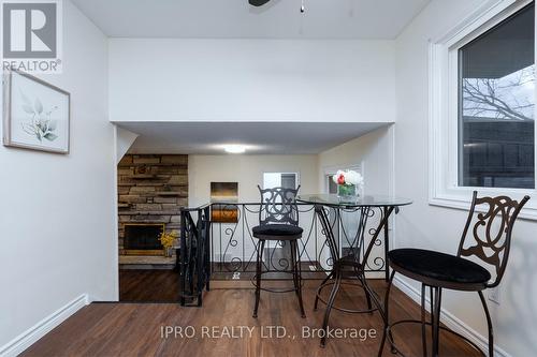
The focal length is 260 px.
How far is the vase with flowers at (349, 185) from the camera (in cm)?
206.8
